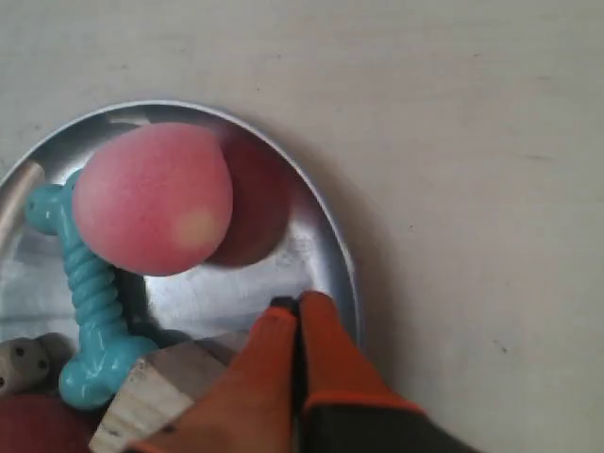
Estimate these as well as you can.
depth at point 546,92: 23 centimetres
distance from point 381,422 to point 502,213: 18 centimetres
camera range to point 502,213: 23 centimetres
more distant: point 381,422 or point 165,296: point 165,296
